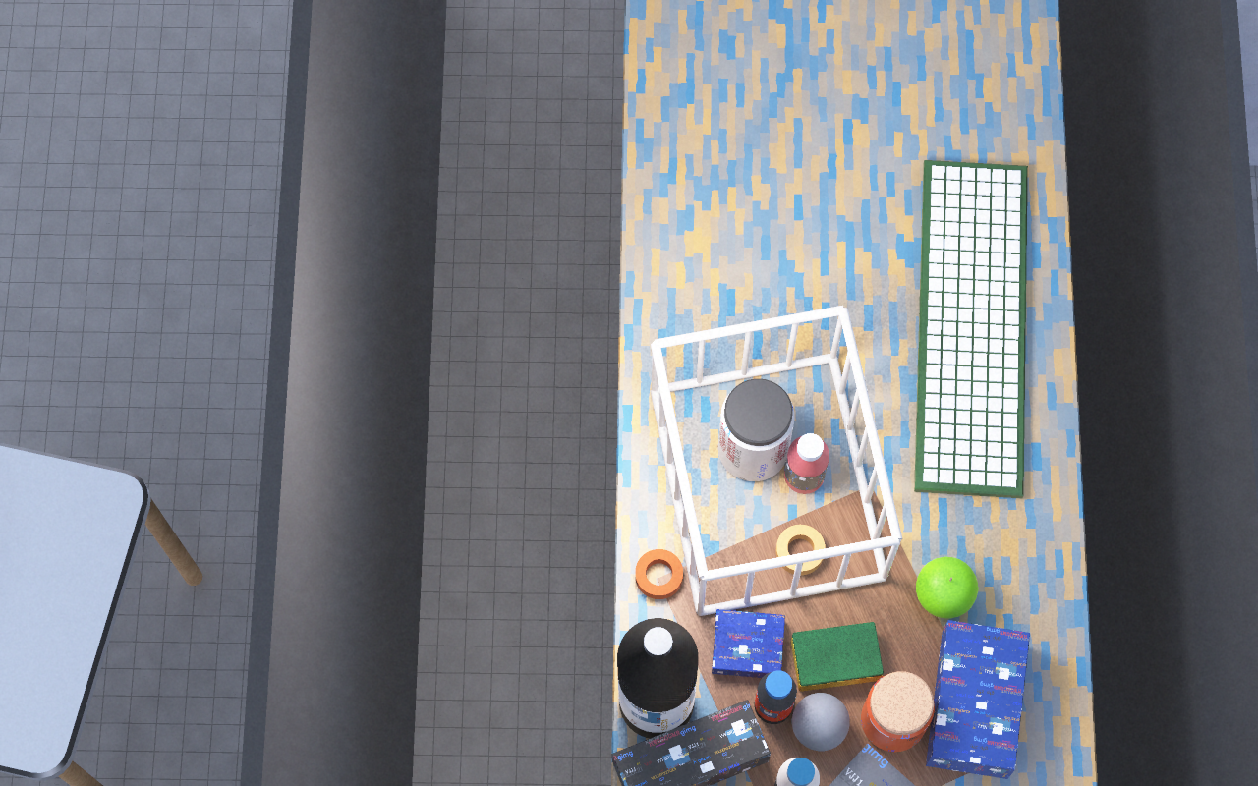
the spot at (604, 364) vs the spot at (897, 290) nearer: The spot at (897, 290)
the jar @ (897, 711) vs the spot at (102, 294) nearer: The jar @ (897, 711)
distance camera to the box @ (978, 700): 2.75 metres
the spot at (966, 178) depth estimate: 3.01 metres
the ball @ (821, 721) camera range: 2.73 metres
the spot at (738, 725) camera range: 2.74 metres
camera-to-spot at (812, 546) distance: 2.87 metres
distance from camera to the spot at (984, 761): 2.72 metres
